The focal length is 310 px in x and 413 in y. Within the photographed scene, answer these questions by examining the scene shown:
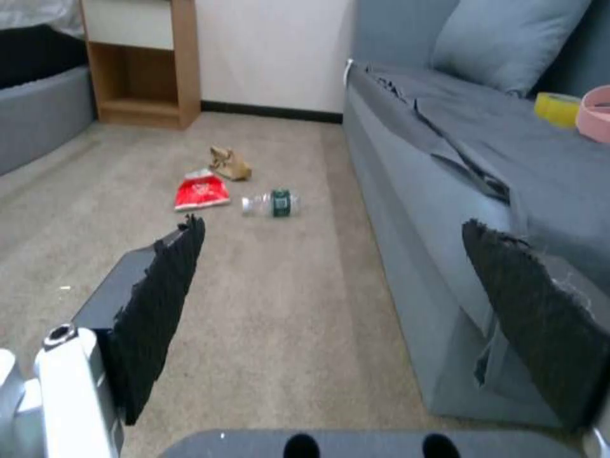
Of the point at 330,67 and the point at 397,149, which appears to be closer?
the point at 397,149

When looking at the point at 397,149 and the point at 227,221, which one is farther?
the point at 227,221

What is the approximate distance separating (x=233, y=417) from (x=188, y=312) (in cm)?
22.3

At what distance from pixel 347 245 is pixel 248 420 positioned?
1.585 ft

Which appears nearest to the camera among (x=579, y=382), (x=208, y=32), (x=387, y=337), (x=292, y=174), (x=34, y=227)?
(x=579, y=382)

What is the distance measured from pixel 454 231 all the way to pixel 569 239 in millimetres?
132

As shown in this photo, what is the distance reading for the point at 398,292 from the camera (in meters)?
0.677

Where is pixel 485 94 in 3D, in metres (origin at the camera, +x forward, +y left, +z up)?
(0.895, -0.525, 0.298)

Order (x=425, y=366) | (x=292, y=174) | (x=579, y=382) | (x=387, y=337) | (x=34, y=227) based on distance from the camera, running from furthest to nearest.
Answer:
(x=292, y=174) > (x=34, y=227) > (x=387, y=337) > (x=425, y=366) > (x=579, y=382)

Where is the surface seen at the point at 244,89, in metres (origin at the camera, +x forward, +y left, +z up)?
(1.745, 0.344, 0.599)

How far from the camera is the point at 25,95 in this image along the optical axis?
1.054 metres

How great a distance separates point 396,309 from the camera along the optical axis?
0.687 metres

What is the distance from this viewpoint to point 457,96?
0.811 meters

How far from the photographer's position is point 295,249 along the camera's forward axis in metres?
0.839

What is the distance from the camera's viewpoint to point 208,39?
1640 mm

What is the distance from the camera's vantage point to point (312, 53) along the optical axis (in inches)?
66.02

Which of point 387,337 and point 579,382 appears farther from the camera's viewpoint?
point 387,337

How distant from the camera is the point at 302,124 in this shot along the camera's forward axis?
176.1cm

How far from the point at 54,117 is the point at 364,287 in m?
1.271

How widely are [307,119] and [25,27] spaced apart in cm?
124.1

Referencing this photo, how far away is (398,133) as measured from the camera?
0.688 meters

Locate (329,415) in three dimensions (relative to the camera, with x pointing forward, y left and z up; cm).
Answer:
(50.2, -3.9, -22.5)

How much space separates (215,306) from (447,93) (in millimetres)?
710
